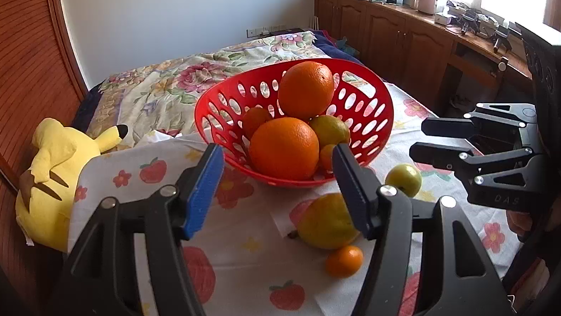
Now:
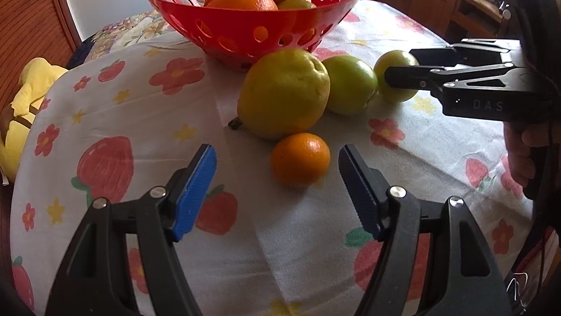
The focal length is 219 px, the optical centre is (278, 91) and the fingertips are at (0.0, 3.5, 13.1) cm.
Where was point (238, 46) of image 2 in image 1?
[289, 182]
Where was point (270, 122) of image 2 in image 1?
[327, 245]
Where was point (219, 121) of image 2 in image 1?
[278, 233]
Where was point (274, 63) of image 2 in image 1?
[331, 211]
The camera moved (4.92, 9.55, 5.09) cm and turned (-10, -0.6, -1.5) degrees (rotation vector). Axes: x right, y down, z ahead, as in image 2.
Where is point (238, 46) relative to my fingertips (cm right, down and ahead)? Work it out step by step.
In image 1: (289, 182)
Lens distortion: too large to triangulate
Estimated depth ≈ 16.4 cm
Right of the camera = (x - centre x) * depth / focal length = (238 - 278) * 16.4 / 219 = -3.0 cm
Down from the camera = (y - centre y) * depth / focal length = (46 - 91) * 16.4 / 219 = -3.4 cm
From the fingertips = (right, down, depth) - fingertips = (-3.0, -3.4, 16.4) - (0.0, 3.5, 13.1) = (-3.0, -6.9, 3.3) cm
Would the fingertips close on that exact spot? no
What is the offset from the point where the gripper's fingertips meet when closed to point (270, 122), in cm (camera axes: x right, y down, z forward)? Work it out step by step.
In image 1: (327, 245)
Lens distortion: too large to triangulate
Estimated depth ≈ 13.5 cm
Right of the camera = (x - centre x) * depth / focal length = (270 - 278) * 13.5 / 219 = -0.5 cm
Down from the camera = (y - centre y) * depth / focal length = (122 - 91) * 13.5 / 219 = 1.9 cm
From the fingertips = (right, down, depth) - fingertips = (-0.5, 1.9, 13.5) - (0.0, 3.5, 13.1) = (-0.5, -1.6, 0.4) cm
Would the fingertips close on that exact spot? maybe
